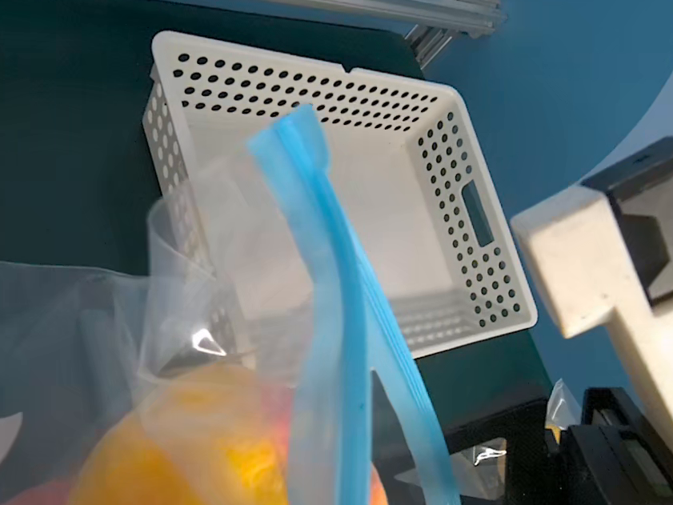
which one is more distant point column 579, row 254 or point column 364, row 189 Point column 364, row 189
Range to point column 668, row 124 (cm)? 54.5 centimetres
What is the depth value of point column 140, row 182 (cm)? 42.8 centimetres
Of the two, point column 648, row 128 and point column 479, row 65, which is closest to the camera? Point column 648, row 128
